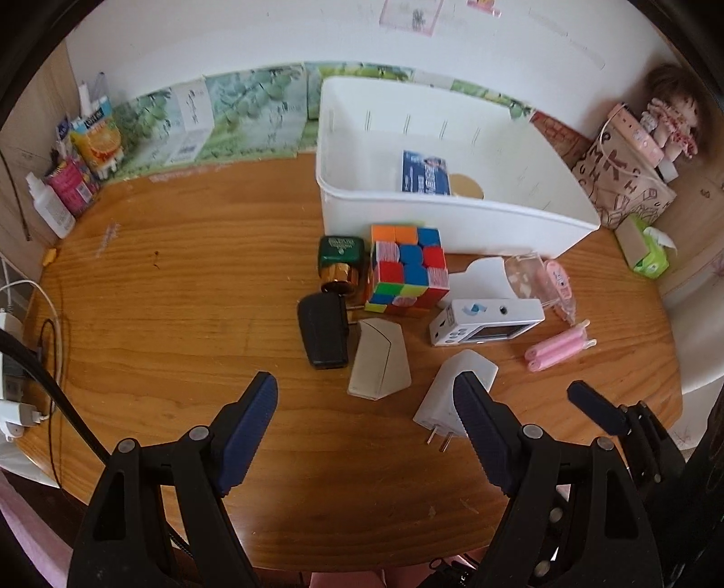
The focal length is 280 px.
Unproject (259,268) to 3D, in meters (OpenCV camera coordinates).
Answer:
(-0.095, -0.031, 0.244)

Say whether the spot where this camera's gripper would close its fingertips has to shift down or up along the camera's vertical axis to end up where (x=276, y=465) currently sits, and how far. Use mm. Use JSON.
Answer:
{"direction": "down", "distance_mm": 89}

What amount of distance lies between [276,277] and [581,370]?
0.342 m

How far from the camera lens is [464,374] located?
0.342 feet

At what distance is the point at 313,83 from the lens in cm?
30.2

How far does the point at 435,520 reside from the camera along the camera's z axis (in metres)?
0.169

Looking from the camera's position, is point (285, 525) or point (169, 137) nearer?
point (285, 525)

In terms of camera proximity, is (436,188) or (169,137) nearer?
(436,188)

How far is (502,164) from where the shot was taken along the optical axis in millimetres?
369

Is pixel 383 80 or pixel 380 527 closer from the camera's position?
pixel 380 527

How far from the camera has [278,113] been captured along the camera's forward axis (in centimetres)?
34.0

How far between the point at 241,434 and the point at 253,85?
0.430m

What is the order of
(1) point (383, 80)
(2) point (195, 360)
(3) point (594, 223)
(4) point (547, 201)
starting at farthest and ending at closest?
(4) point (547, 201)
(1) point (383, 80)
(3) point (594, 223)
(2) point (195, 360)

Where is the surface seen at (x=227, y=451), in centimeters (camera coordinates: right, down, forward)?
(-3.9, 4.3, 6.6)

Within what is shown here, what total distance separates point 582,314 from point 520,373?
0.142 meters

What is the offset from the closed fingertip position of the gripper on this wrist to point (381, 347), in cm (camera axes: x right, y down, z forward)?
(1.4, -0.2, 7.2)

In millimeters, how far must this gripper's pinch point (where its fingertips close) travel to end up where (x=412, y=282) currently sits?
85

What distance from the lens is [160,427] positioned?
17.2cm

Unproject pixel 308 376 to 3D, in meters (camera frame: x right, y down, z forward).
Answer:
(-0.042, 0.058, 0.210)

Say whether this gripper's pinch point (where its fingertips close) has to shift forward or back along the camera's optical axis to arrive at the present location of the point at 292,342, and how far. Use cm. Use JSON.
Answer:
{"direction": "forward", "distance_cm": 9.0}

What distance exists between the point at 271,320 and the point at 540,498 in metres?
0.220

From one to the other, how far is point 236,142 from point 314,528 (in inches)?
18.07

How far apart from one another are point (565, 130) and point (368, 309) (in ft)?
1.635

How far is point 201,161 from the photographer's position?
0.991ft

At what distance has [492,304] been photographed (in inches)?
7.54

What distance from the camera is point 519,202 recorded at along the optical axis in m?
0.334

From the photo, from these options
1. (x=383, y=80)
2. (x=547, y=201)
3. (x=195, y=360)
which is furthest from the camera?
(x=547, y=201)
